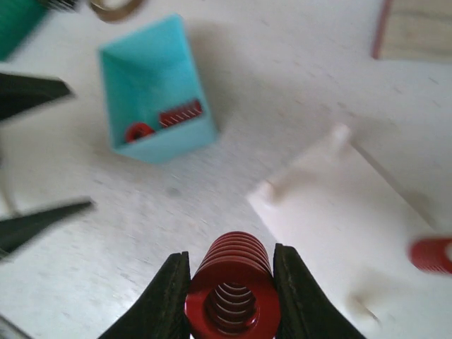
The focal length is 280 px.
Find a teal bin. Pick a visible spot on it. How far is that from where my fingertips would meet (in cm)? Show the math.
Where the fingertips would meet: at (226, 263), depth ~ 9.6 cm
Teal bin: at (151, 78), depth ~ 38.0 cm
Forward = object depth - fingertip depth = 38.0 - 9.6 = 28.4 cm
Right of the fingertips ~ -10.2 cm
Down from the fingertips ~ -15.8 cm
Total distance = sqrt(forward**2 + right**2 + down**2) = sqrt(28.4**2 + (-10.2)**2 + (-15.8)**2) = 34.1 cm
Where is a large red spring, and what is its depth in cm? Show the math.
Location: (231, 301)
Edges: (190, 285), (273, 285)
Span in the image = 273 - 190 = 83 px
Real span ~ 2.6 cm
Depth = focal length * real span / span in the image = 280 * 2.6 / 83 = 8.8 cm
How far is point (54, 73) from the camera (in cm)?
43.0
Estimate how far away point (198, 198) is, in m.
0.320
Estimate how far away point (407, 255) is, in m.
0.249
